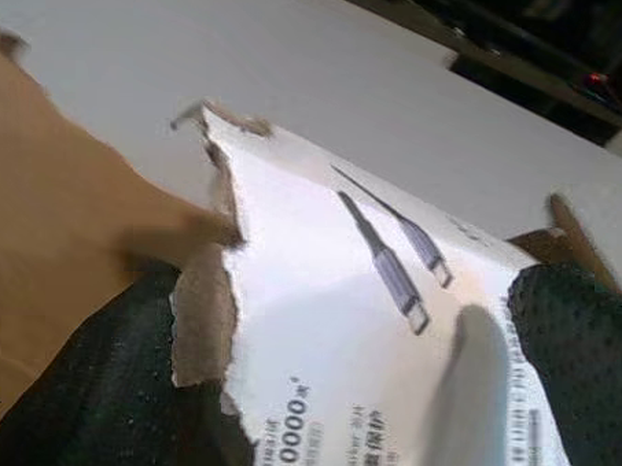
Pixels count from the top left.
camera range to pixel (352, 435)	3 inches.
additional distance pixel (474, 448) beyond pixel (608, 459)	1 inch.
depth at pixel (289, 311)	3 inches.
distance from camera to pixel (197, 265)	3 inches.
